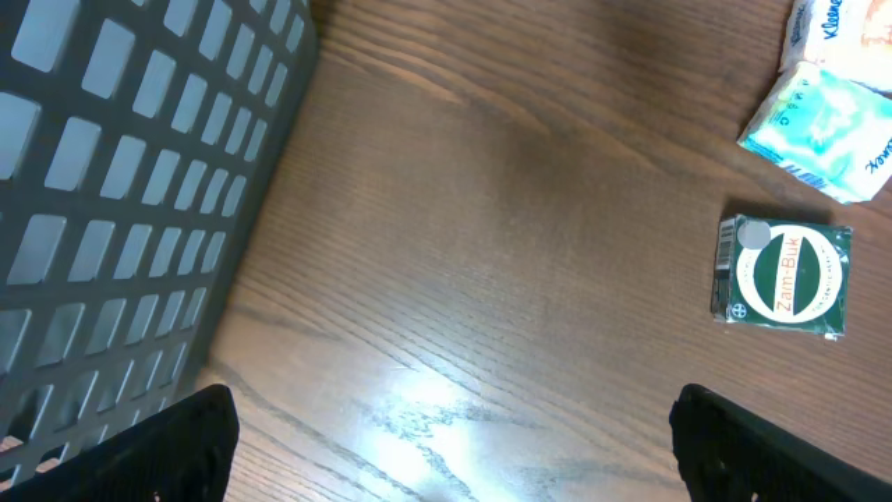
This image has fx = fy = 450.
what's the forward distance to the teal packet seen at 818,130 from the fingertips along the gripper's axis 7.4 inches
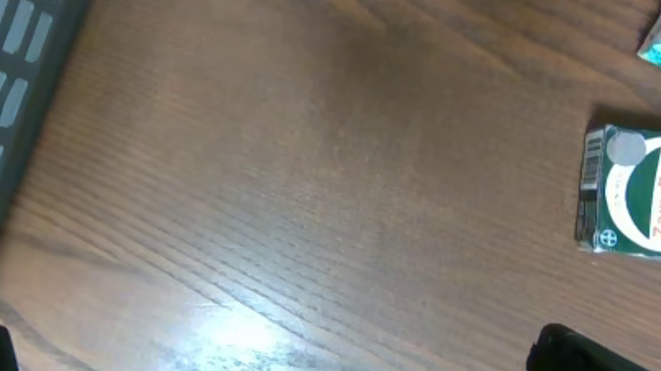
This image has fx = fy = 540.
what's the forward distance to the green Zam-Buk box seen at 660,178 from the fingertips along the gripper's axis 6.2 inches
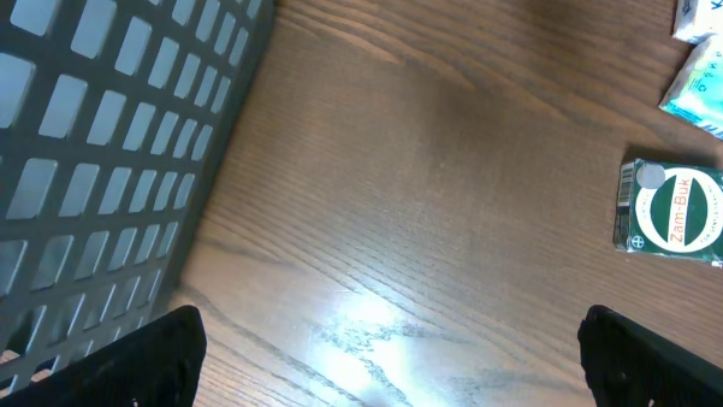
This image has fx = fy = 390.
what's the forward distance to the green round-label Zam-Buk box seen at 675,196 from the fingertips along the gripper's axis 6.3 inches
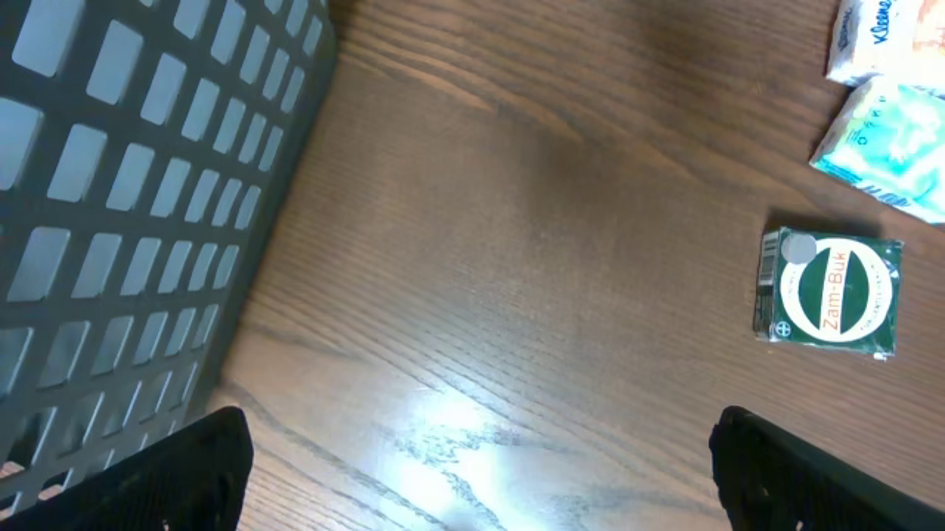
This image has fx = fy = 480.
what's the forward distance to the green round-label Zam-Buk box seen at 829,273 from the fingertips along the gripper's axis 6.2 inches
